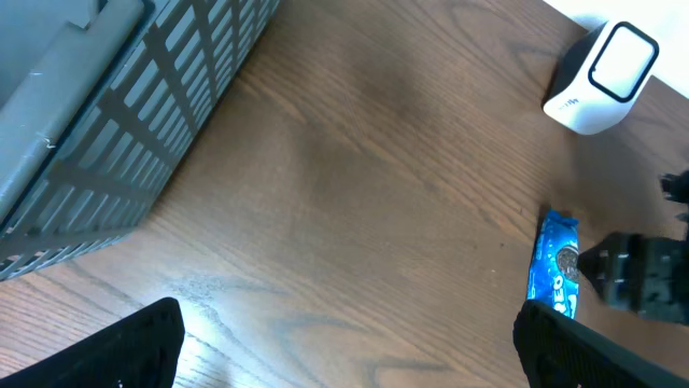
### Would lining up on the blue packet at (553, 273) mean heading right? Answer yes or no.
yes

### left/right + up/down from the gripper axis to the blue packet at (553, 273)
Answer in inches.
10.0 in right, 8.0 in down

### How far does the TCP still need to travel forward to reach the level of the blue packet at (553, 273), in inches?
10.7 in

